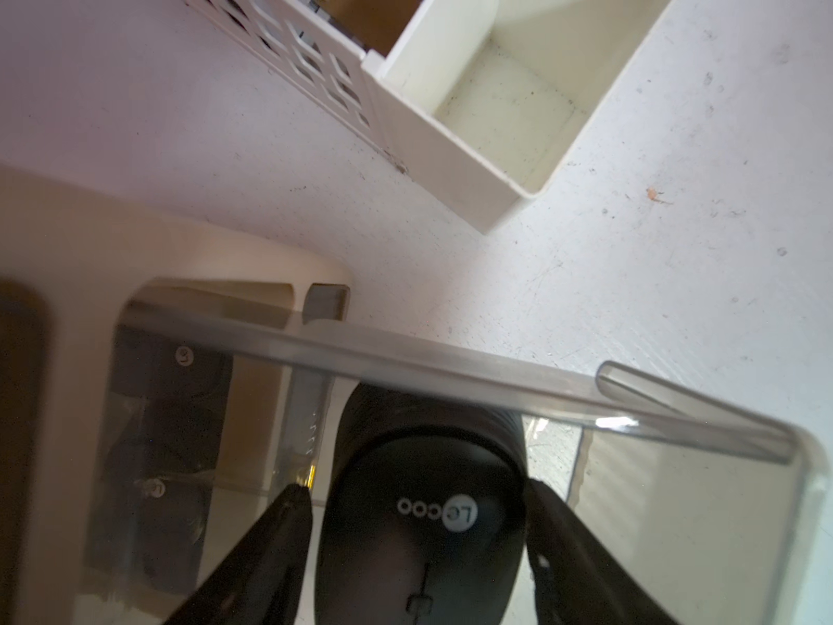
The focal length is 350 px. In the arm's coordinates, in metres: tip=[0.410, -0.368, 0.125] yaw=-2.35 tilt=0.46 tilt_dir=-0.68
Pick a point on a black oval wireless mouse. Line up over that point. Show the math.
Black oval wireless mouse: pixel (426, 540)
Spot straight below the gripper: (412, 505)
Error right in the picture ≈ 0.004 m
Error up in the picture ≈ -0.003 m
Picture right, in the arm's axes = (cos(yaw), sin(yaw)) = (cos(-2.35), sin(-2.35)) = (-0.703, -0.711)
Picture up, in the arm's axes = (-sin(yaw), cos(yaw)) = (0.711, -0.703)
Move = error right * picture right + error up * picture up = 0.004 * (-0.703, -0.711) + (-0.003) * (0.711, -0.703) = (-0.005, -0.001) m
Target = tip + move = (0.410, -0.368) + (-0.005, -0.001) = (0.405, -0.369) m
Distance to move = sqrt((-0.005)^2 + (-0.001)^2) = 0.005 m
Lined up already (within 0.02 m)? 0.005 < 0.02, so yes
